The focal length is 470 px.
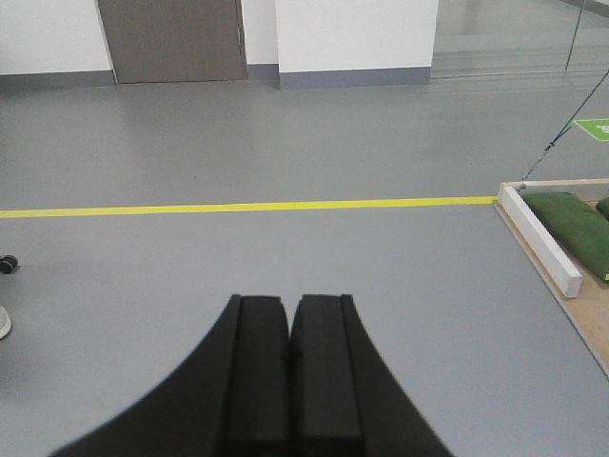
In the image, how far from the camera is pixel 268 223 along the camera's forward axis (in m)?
1.736

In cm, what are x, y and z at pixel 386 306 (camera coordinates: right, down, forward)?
(27.1, 28.4, 134.8)

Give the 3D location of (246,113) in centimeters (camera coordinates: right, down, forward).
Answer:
(-25.9, -53.5, 270.0)

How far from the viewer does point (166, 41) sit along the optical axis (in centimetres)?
313.8

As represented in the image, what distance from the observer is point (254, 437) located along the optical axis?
87 mm

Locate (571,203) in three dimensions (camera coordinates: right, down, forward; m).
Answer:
(0.936, -0.012, 1.583)

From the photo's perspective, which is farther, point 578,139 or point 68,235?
point 578,139

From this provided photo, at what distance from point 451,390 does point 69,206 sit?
5.158 feet

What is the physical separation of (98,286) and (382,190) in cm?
109.9

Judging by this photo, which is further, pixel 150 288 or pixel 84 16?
pixel 84 16

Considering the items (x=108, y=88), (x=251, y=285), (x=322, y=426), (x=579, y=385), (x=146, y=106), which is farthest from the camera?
(x=108, y=88)

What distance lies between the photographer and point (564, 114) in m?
2.448

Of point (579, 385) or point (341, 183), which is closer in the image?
point (579, 385)

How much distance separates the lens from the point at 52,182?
2103 millimetres

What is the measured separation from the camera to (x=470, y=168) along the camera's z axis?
2.006 metres

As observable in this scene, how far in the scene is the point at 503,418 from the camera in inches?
40.98

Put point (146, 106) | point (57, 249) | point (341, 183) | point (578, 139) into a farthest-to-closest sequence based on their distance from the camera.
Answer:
point (146, 106)
point (578, 139)
point (341, 183)
point (57, 249)

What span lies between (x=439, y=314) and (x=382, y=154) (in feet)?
3.319

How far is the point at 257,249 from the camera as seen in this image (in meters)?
1.601

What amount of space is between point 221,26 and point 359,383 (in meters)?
3.247

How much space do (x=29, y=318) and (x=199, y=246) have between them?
54.5 centimetres

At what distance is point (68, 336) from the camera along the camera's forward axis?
51.57 inches

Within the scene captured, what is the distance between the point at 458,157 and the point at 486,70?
1.267 m
